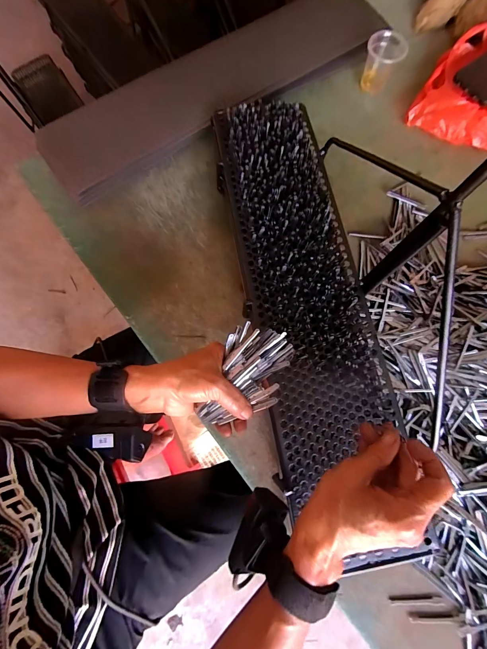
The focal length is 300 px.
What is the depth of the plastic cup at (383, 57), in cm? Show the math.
Endpoints: (401, 35), (360, 88)
Physical size ≈ 12.1 cm
Size in the image = √((401 − 360)² + (88 − 35)²) = 67 px
Depth = focal length × physical size / size in the image = 300 × 12.1 / 67 = 54.2 cm
